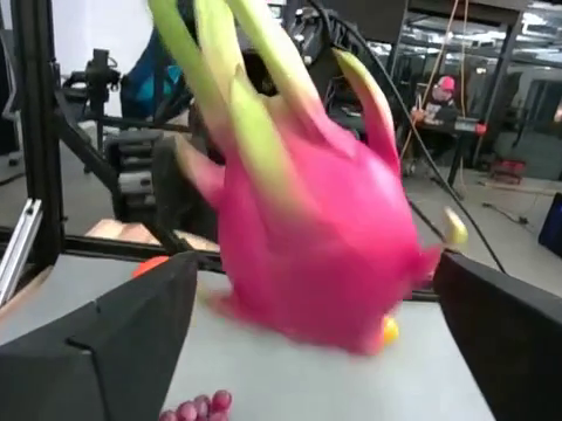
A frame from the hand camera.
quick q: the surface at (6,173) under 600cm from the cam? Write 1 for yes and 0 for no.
1
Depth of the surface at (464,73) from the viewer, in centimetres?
429.0cm, roughly.
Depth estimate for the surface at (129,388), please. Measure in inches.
Estimated at 2.8in.
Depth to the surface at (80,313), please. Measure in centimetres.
Approximately 7.0cm.
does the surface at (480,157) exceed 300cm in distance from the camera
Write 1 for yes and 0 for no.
1
